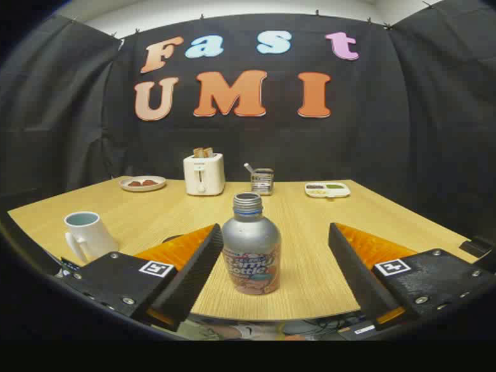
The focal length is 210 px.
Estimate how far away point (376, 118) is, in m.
0.830
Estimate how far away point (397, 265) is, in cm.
6.6
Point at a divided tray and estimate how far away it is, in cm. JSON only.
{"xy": [327, 190], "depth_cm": 65.2}
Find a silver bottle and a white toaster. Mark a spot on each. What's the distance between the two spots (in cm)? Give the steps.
Silver bottle: pixel (251, 245), depth: about 17.6 cm
White toaster: pixel (204, 173), depth: about 61.0 cm
Difference in the image plane: about 18.8 cm
Depth difference = 61.0 - 17.6 = 43.4 cm
Total distance = sqrt(difference in the image plane^2 + depth difference^2) = sqrt(18.8^2 + 43.4^2) = 47.3 cm
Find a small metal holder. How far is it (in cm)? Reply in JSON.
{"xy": [261, 180], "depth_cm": 65.9}
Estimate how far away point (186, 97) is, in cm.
82.7
